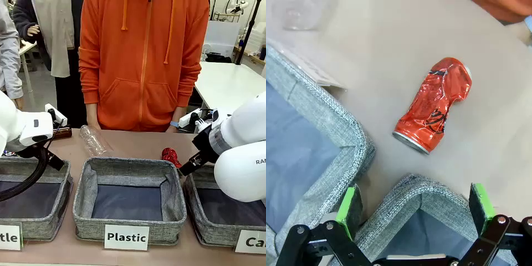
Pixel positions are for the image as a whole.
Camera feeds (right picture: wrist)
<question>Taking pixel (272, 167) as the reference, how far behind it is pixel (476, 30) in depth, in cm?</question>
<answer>6.7 centimetres</answer>
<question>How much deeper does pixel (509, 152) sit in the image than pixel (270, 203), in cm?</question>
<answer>4.7 centimetres</answer>
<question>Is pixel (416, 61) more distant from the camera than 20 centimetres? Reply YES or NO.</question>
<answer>YES</answer>
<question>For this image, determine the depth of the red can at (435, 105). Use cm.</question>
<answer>23.2 centimetres</answer>
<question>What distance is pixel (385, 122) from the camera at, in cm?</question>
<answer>26.4 centimetres</answer>
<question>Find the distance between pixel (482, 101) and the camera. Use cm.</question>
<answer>28.2 centimetres</answer>
